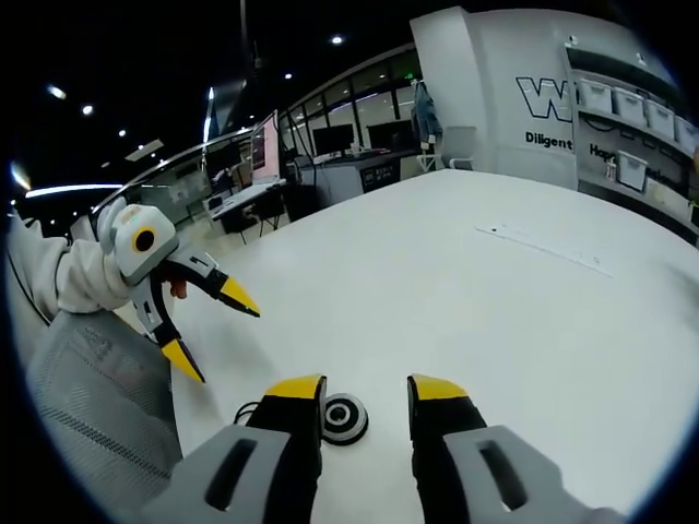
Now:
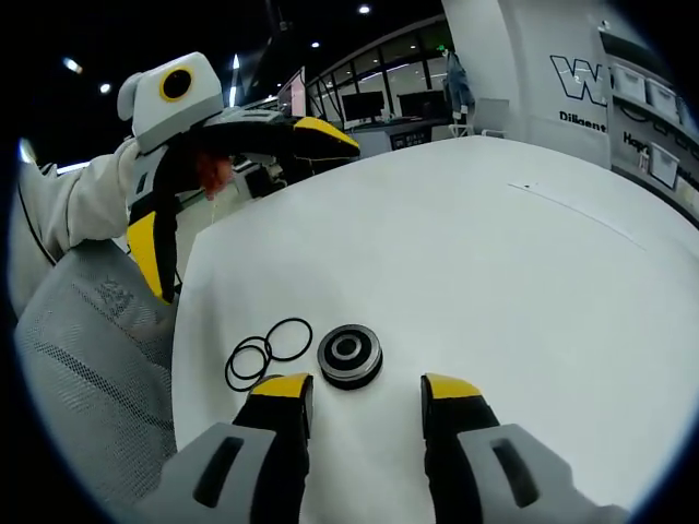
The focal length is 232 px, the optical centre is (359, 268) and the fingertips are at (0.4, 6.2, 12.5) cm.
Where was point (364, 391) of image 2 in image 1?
[355, 445]
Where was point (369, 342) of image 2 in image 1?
[356, 409]
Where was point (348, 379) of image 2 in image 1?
[341, 439]
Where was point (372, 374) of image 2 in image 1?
[362, 433]
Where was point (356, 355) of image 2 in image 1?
[346, 421]
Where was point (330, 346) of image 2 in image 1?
[324, 413]
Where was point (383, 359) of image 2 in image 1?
[369, 418]
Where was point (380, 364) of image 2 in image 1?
[367, 422]
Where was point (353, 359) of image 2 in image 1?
[344, 424]
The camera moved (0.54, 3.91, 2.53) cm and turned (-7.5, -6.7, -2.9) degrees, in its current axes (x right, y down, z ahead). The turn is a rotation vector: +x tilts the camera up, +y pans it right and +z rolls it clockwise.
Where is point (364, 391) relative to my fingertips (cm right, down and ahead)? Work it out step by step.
Same point in image 1: (355, 445)
Lens distortion: too large to triangulate
Depth by eye ≈ 13.3 cm
Right of the camera ≈ 0.3 cm
Down from the camera ≈ 7.8 cm
Offset = (right, down, depth) - fingertips = (0.3, 7.8, 13.3) - (0.4, 6.2, 12.5) = (-0.1, 1.6, 0.8) cm
Between the fingers? maybe
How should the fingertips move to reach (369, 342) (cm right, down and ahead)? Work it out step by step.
Same point in image 1: (356, 409)
Lens distortion: too large to triangulate
Depth by eye ≈ 14.0 cm
Right of the camera = (x - centre x) × depth / focal length = (369 - 359) × 14.0 / 232 = 0.6 cm
Down from the camera = (y - centre y) × depth / focal length = (342 - 268) × 14.0 / 232 = 4.5 cm
Offset = (right, down, depth) - fingertips = (0.6, 4.5, 14.0) - (0.4, 6.2, 12.5) = (0.2, -1.7, 1.5) cm
Between the fingers? maybe
